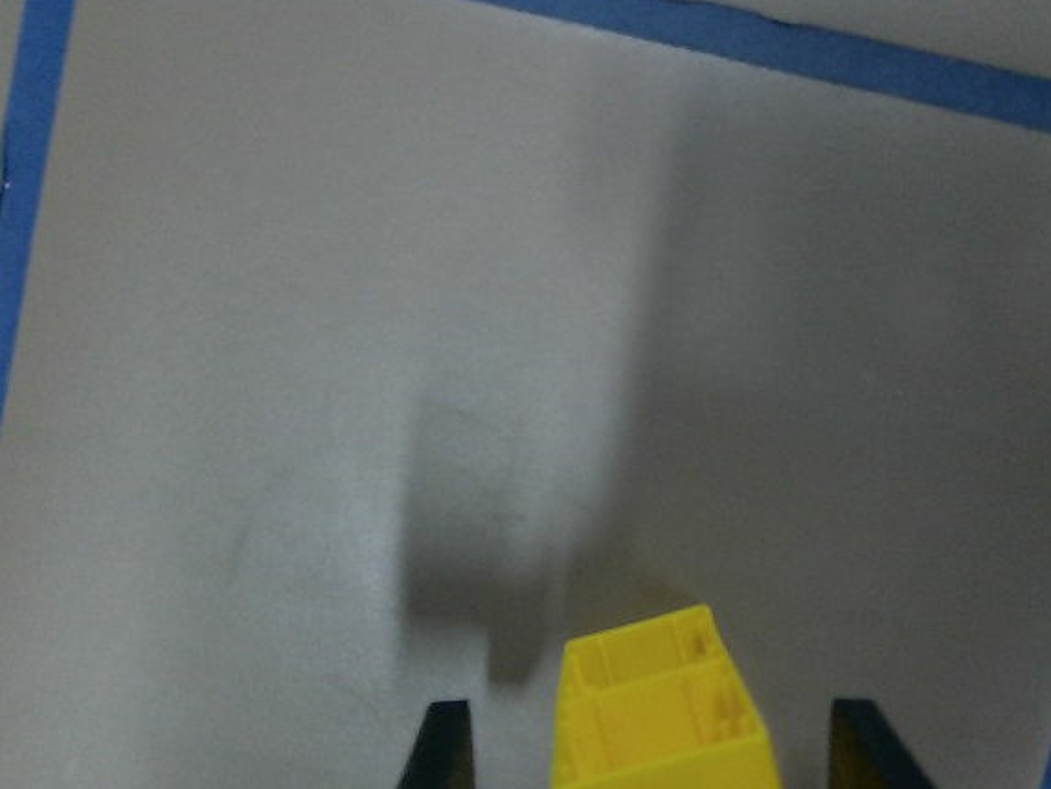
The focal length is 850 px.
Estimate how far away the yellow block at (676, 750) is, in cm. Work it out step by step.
Real size ≈ 3.2 cm
Endpoints: (552, 781), (764, 729)
Apparent size = sqrt((764 - 552)^2 + (781 - 729)^2) = 218 px
Distance from the camera = focal length * real size / apparent size = 850 * 3.2 / 218 = 12.5 cm
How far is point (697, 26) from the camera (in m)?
0.172
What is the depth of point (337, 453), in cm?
17.9
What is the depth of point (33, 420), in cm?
17.9
